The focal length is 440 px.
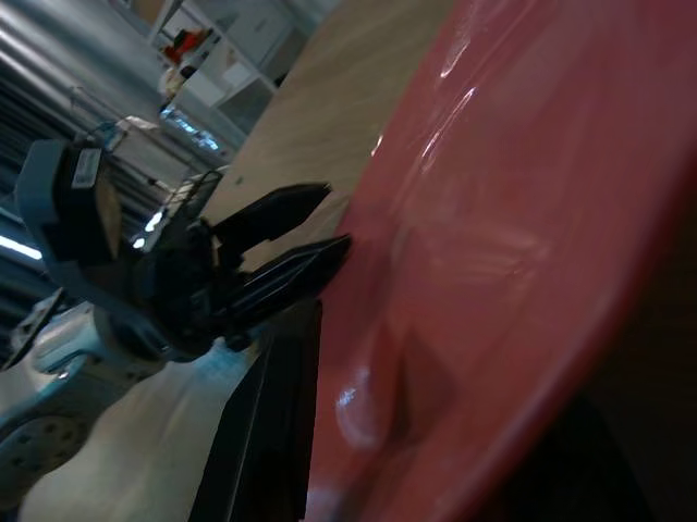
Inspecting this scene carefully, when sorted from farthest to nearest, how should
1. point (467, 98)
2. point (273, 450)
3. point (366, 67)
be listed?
point (366, 67) → point (467, 98) → point (273, 450)

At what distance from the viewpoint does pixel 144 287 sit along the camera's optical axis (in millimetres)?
207

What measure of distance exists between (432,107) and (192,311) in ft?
0.502

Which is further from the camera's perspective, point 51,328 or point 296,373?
point 51,328

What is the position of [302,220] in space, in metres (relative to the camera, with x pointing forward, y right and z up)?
(0.255, -0.027, 0.019)

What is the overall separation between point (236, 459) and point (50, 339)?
21.6 cm

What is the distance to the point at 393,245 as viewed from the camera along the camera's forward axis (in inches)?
7.50

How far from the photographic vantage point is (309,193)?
24.7cm

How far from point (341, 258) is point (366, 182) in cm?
4.9

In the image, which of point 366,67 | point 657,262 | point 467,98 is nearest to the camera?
point 657,262

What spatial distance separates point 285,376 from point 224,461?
0.63 inches

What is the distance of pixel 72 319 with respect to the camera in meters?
0.227

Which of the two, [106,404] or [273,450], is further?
[106,404]

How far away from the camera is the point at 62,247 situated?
163 mm

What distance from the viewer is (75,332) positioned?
0.223 meters

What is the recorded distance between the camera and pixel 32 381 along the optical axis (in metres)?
0.226

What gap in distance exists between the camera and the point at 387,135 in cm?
23.1

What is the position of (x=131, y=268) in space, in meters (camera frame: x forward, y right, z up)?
(0.205, -0.102, -0.007)

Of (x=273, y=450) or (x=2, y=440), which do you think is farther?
(x=2, y=440)

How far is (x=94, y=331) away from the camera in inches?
8.57

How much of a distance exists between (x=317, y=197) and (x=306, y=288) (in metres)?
0.062

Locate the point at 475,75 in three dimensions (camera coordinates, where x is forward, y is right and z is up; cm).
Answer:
(19.6, 5.7, 7.9)
